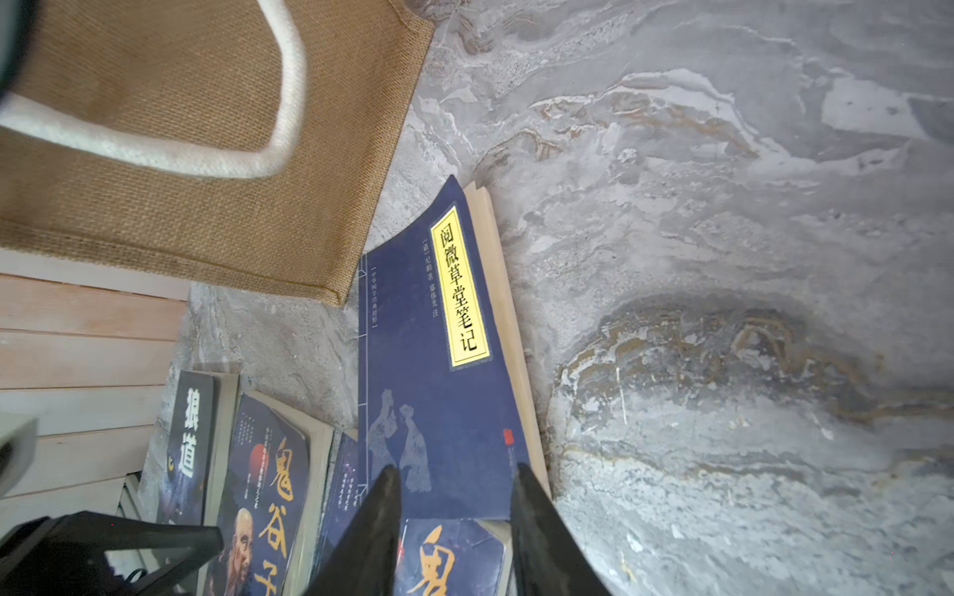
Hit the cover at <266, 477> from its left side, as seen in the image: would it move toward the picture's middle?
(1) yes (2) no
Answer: 1
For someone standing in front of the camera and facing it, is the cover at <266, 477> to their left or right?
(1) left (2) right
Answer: 2
